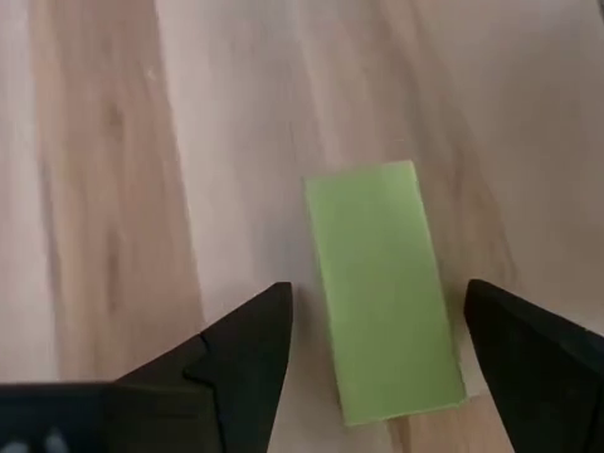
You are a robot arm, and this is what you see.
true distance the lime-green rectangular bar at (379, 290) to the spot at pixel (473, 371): 1.5 in
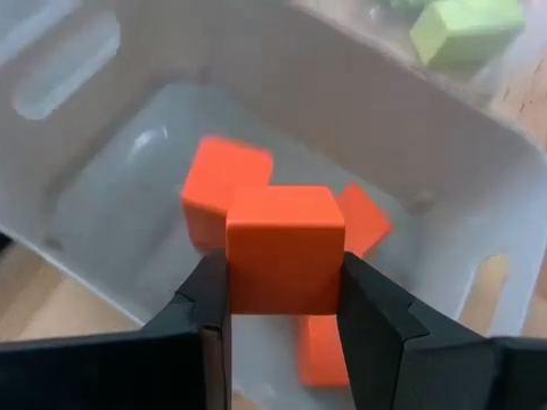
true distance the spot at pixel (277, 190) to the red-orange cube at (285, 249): 0.9 in
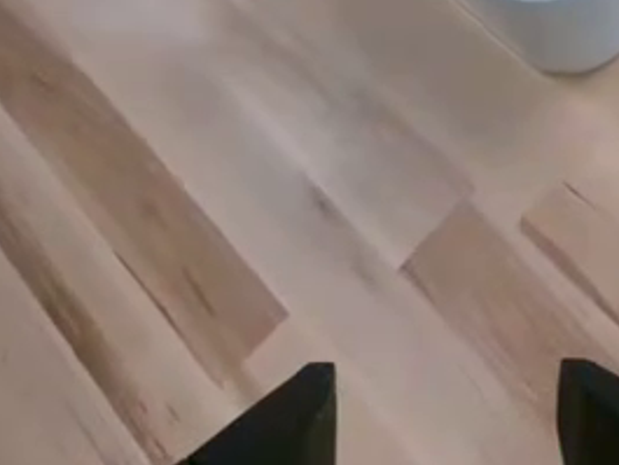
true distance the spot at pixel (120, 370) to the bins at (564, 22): 9.2 in
